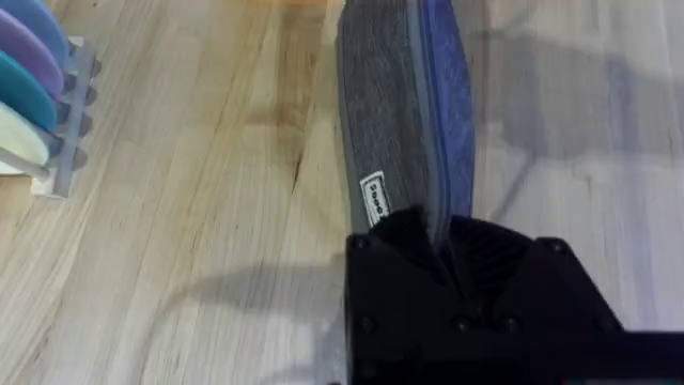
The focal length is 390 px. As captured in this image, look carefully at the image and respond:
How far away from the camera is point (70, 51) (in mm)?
293

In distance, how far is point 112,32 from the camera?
0.322 meters

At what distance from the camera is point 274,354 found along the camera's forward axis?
9.65 inches

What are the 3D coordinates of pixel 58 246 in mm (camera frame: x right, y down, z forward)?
(-191, 34, 265)

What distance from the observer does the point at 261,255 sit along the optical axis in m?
0.264

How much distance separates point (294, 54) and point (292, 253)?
0.534 ft

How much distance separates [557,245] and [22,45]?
0.299m

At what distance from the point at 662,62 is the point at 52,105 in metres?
0.452

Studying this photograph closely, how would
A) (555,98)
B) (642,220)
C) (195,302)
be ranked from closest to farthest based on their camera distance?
(195,302) < (642,220) < (555,98)

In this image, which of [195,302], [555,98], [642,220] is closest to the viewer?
[195,302]

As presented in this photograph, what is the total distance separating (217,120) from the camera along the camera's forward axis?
0.972 ft

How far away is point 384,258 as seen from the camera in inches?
6.06

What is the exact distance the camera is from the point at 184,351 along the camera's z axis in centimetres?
24.5

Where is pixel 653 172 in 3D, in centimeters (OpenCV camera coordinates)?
(23.1, -1.8, 28.6)

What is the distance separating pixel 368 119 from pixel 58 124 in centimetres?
22.2

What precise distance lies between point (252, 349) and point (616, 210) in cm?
26.8

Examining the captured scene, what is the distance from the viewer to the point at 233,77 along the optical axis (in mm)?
308

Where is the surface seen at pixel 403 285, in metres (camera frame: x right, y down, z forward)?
(0.023, 0.032, 0.140)

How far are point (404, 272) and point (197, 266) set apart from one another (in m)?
0.167

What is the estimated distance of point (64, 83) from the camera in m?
0.283

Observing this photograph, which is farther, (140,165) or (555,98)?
(555,98)

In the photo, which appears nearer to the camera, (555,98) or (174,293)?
(174,293)
